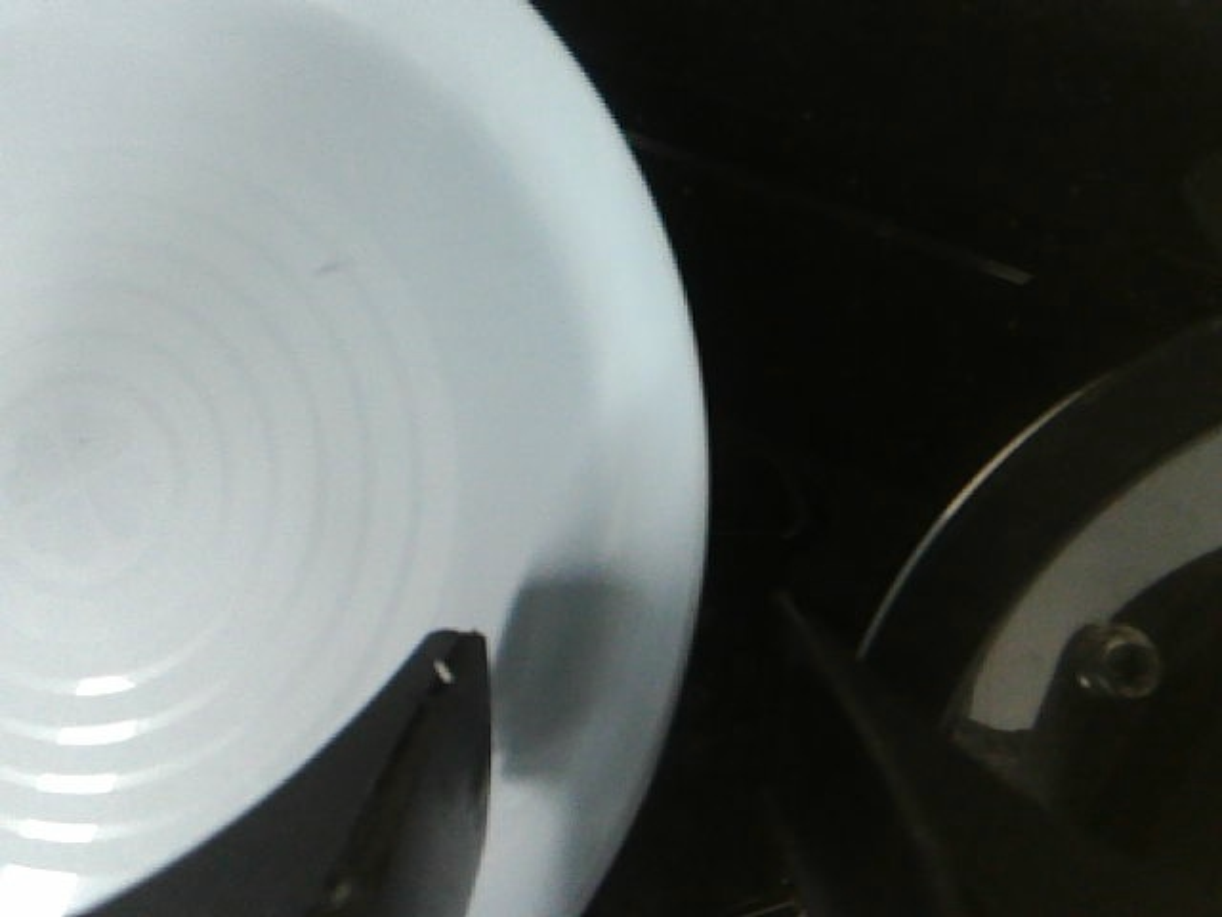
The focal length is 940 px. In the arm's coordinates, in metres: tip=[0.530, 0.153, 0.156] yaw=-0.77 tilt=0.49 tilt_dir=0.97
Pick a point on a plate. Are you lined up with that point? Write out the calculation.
Plate: pixel (350, 386)
Where the gripper would land: (629, 694)
Offset right in the image ≈ -0.040 m
Offset up in the image ≈ 0.043 m
Image right, in the arm's axes = (cos(yaw), sin(yaw)) = (cos(-0.77), sin(-0.77)) = (0.718, -0.696)
Image up, in the arm's axes = (-sin(yaw), cos(yaw)) = (0.696, 0.718)
Move = offset right · image right + offset up · image up = -0.040 · (0.718, -0.696) + 0.043 · (0.696, 0.718) = (0.001, 0.059) m
Goal = tip + move = (0.530, 0.153) + (0.001, 0.059) = (0.531, 0.212) m
Distance to move = √(0.001² + 0.059²) = 0.059 m
Lined up (within 0.02 m)? 0.059 ≥ 0.02, so no
